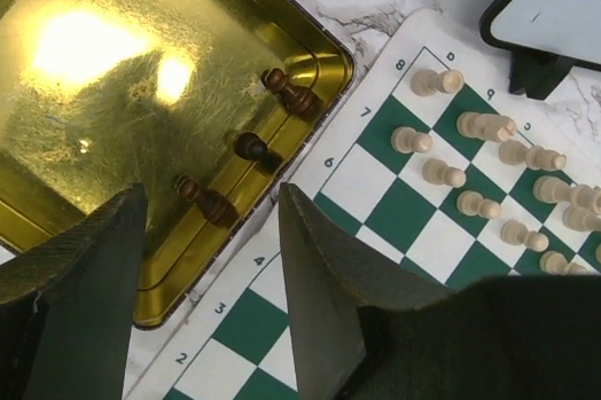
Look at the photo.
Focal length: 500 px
1. Sideways move to line up with the shallow square gold metal tin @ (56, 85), please. Answer in meters.
left: 0.087 m
2. After a 0.033 m push forward along its pointing axis, is the end effector still shy of the dark pawn @ (218, 211)?
yes
3. how far ahead along the gripper direction is the shallow square gold metal tin
Answer in meters.
0.107 m
4. The board @ (221, 360) within 0.11 m of the fingers' ends?
no
